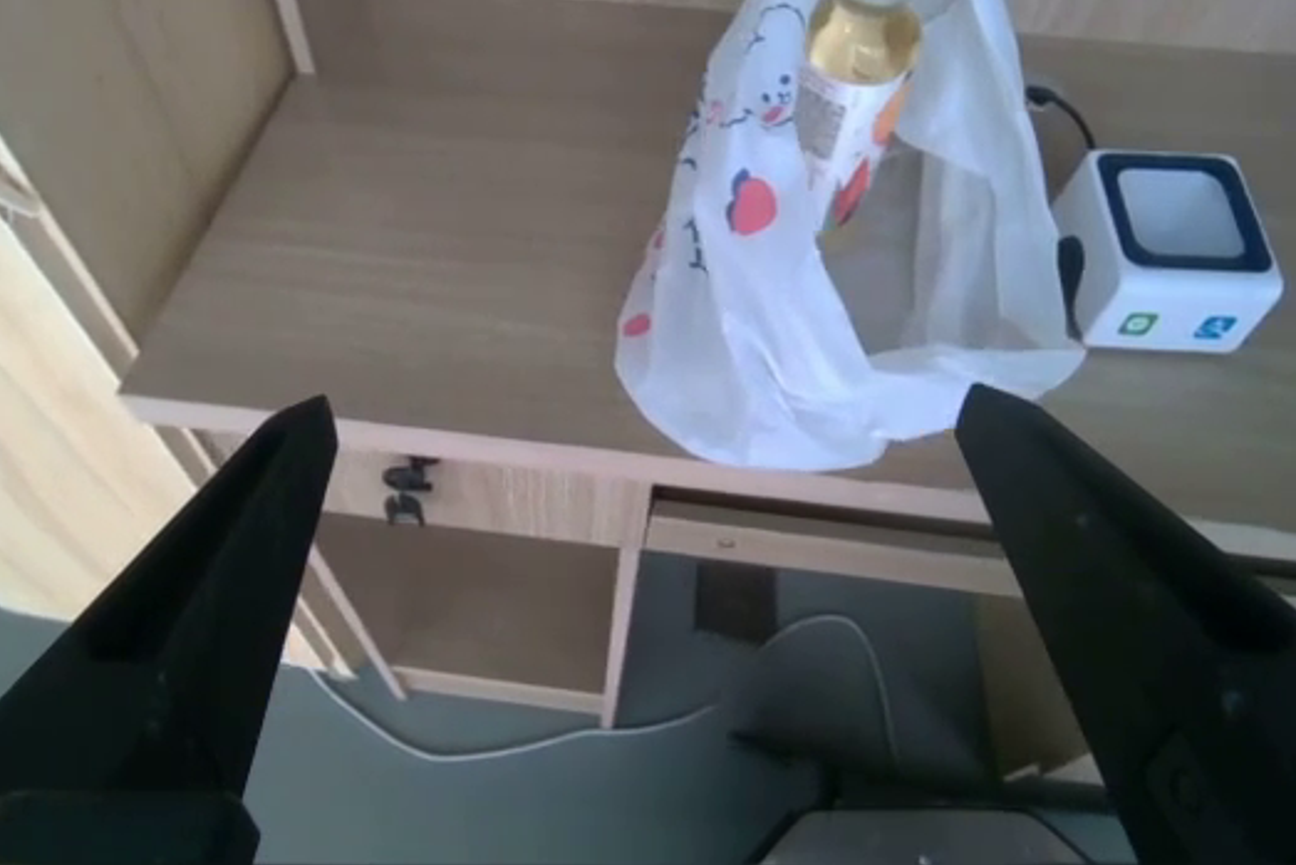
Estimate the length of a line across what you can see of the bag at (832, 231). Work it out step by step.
Actual span ~ 24.0 cm
Opposite edges: (655, 231), (1054, 231)
Span in the image = 1054 - 655 = 399 px
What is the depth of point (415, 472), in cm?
51.8
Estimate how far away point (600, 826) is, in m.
1.031
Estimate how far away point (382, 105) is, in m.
0.652
